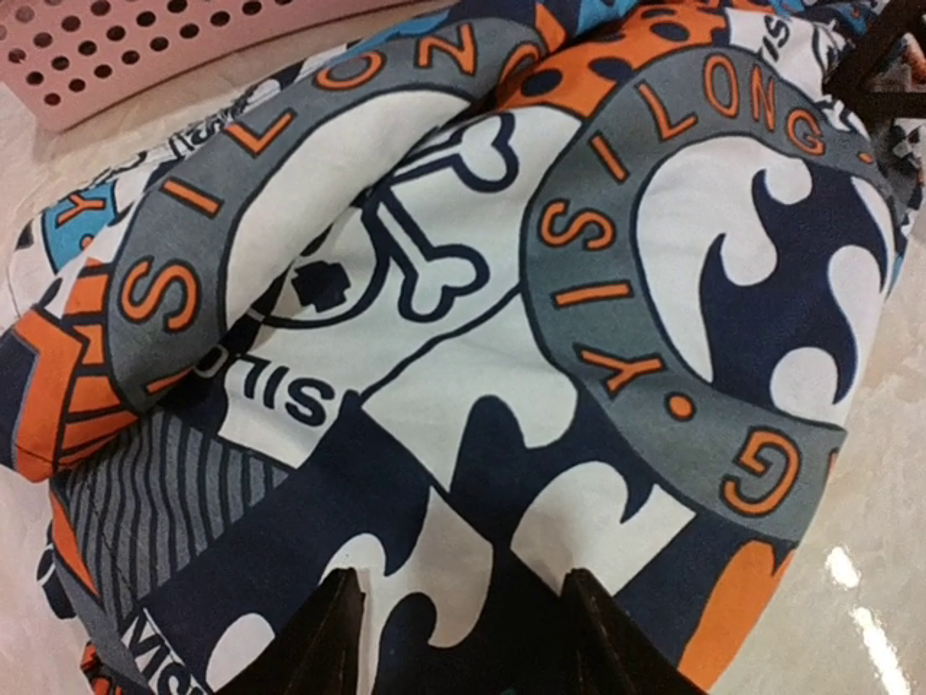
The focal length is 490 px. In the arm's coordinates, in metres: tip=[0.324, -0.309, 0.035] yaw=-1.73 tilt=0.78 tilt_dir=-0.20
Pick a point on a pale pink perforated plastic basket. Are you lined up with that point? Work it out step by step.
Pale pink perforated plastic basket: at (78, 57)
Where the gripper would land if lowered vertically: (460, 592)
Offset right in the picture ≈ -0.166 m
Offset up in the picture ≈ 0.183 m
Picture right, in the arm's axes = (cos(yaw), sin(yaw)) = (cos(-1.73), sin(-1.73)) = (-0.159, -0.987)
Picture up, in the arm's axes = (-sin(yaw), cos(yaw)) = (0.987, -0.159)
Move = offset right × picture right + offset up × picture up = -0.166 × (-0.159, -0.987) + 0.183 × (0.987, -0.159) = (0.207, 0.135) m
New position = tip + move = (0.324, -0.309) + (0.207, 0.135) = (0.531, -0.174) m
Distance to move = √(0.207² + 0.135²) = 0.247 m
Lined up (within 0.02 m)? 0.247 ≥ 0.02, so no
